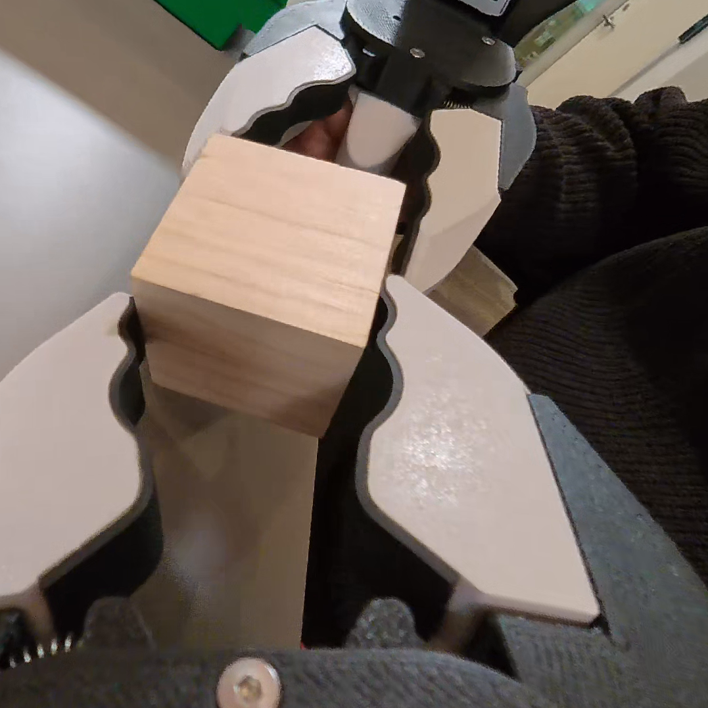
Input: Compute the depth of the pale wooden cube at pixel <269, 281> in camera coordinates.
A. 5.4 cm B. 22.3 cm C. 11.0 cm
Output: C. 11.0 cm
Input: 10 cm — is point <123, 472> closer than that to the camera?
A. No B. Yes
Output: B. Yes
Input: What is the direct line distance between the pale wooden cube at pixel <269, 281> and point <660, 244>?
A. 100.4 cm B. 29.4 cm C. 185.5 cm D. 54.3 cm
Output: B. 29.4 cm
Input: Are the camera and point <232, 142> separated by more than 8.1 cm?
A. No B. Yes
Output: B. Yes
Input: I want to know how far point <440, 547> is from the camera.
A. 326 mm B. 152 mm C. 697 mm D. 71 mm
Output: D. 71 mm
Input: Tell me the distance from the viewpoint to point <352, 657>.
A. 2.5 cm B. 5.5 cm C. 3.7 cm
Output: B. 5.5 cm
